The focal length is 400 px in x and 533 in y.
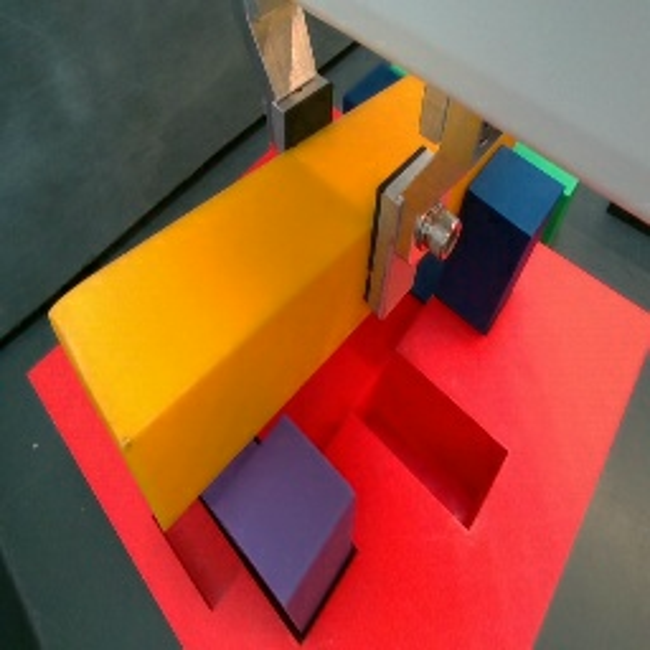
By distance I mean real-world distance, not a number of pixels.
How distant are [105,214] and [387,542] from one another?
0.899 ft

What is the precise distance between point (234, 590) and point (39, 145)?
27.2 cm

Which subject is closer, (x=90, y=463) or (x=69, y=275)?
(x=90, y=463)

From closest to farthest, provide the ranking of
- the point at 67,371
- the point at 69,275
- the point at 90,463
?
the point at 90,463 < the point at 67,371 < the point at 69,275

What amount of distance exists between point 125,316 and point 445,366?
149mm

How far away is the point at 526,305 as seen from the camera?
20.8 centimetres

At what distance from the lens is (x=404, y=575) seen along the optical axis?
0.156 meters

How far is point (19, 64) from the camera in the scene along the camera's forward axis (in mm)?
273

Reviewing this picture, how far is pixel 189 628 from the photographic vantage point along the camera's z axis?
0.496 ft

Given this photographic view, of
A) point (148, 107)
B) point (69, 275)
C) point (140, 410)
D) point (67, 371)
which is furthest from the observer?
point (148, 107)

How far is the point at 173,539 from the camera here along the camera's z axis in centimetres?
17.8

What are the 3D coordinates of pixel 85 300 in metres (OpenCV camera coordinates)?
(-0.057, -0.005, 0.097)

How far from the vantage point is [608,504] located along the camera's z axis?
21.5cm

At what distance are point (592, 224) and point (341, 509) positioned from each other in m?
0.295

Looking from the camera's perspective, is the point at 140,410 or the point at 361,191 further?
the point at 361,191

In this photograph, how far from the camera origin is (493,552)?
15.8 cm

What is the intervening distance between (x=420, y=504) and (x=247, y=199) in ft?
0.384

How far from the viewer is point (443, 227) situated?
10.7 cm

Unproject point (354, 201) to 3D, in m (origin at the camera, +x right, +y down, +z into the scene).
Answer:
(0.011, -0.029, 0.121)

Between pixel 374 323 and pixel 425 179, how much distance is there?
11.9 centimetres

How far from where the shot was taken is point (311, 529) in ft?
0.371

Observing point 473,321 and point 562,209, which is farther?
point 562,209

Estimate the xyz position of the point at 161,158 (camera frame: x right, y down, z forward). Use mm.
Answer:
(-128, -104, 325)
